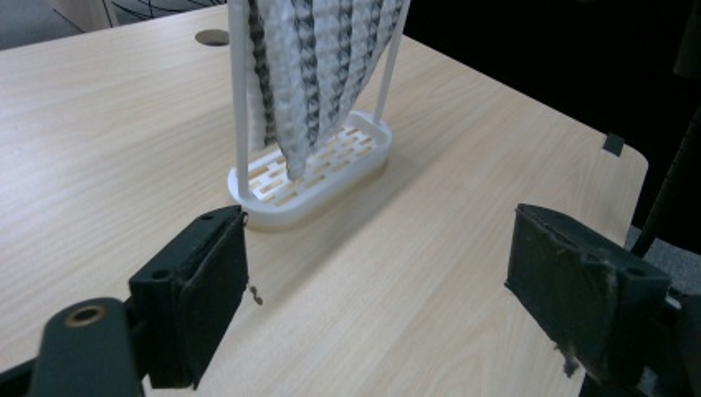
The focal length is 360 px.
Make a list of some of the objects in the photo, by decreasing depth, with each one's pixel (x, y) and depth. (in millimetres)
- white plastic rack: [262, 187]; 289 mm
- gray white woven cloth: [309, 62]; 187 mm

